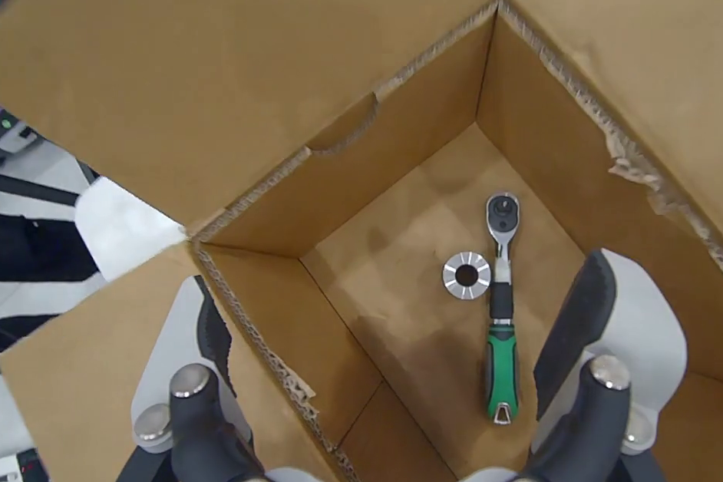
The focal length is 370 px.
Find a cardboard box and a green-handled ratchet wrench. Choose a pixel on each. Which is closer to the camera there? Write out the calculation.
Cardboard box: pixel (281, 39), depth ≈ 18.3 cm
Green-handled ratchet wrench: pixel (502, 205), depth ≈ 32.5 cm
Depths: 18.3 < 32.5
Closer to the camera: cardboard box
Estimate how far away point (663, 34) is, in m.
0.164
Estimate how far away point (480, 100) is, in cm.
30.7
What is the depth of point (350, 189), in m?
0.305
